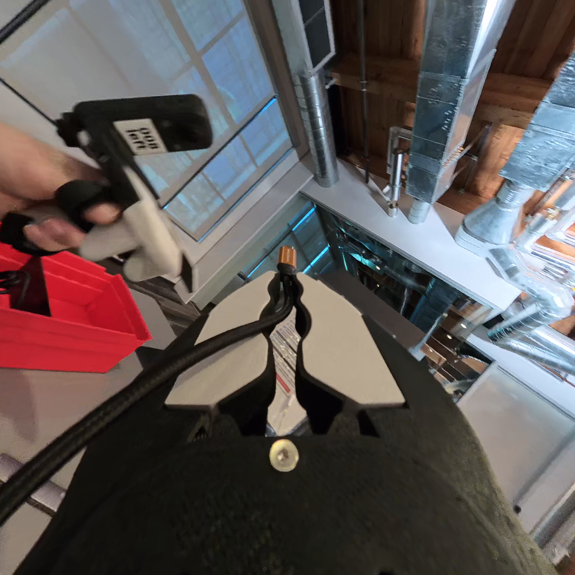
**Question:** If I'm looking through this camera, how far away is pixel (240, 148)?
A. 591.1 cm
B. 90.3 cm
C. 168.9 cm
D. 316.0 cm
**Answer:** D. 316.0 cm

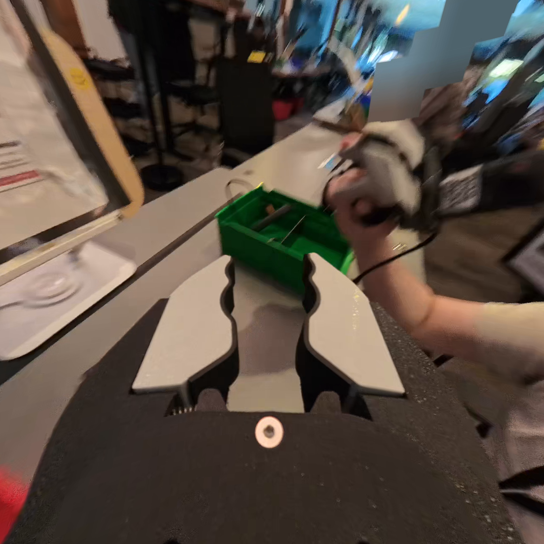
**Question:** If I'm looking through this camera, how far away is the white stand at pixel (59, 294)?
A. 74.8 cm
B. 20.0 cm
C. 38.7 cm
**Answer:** C. 38.7 cm

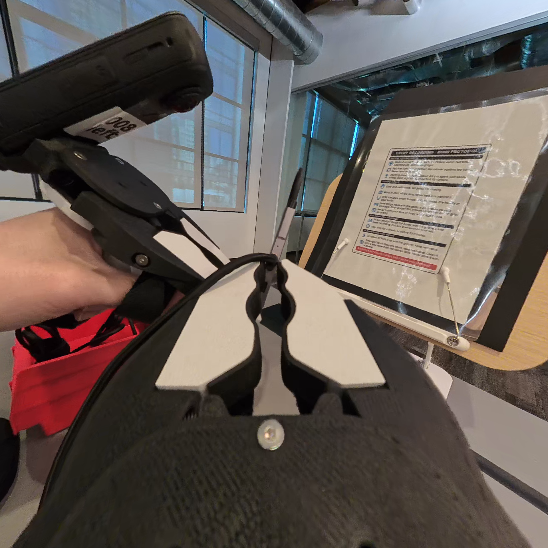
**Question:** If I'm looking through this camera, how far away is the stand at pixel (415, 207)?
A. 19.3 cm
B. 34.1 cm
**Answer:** B. 34.1 cm

